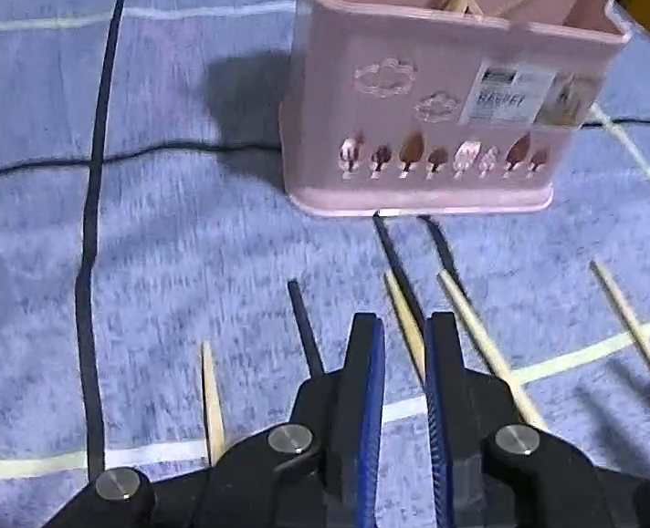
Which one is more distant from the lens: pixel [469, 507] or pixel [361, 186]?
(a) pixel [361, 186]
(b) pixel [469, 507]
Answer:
(a) pixel [361, 186]
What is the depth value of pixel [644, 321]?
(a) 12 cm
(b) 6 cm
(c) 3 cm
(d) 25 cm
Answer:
(d) 25 cm
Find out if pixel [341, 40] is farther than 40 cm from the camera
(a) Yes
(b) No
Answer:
(b) No
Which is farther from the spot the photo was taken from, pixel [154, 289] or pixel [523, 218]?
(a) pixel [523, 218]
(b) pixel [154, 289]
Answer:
(a) pixel [523, 218]
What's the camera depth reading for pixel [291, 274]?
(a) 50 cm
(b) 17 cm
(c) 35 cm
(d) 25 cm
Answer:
(d) 25 cm
